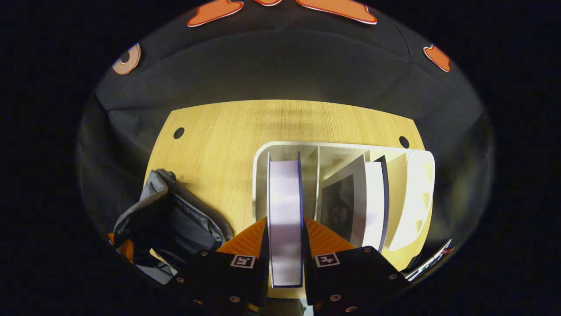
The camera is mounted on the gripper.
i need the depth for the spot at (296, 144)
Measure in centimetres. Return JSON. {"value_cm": 19.4}
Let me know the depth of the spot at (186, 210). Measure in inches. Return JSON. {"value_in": 11.5}
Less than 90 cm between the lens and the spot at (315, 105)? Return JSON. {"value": true}
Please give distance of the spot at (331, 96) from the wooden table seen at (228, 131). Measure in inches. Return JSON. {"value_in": 14.4}
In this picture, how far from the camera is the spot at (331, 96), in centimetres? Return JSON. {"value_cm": 40.3}
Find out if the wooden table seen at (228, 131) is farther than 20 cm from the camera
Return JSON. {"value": true}
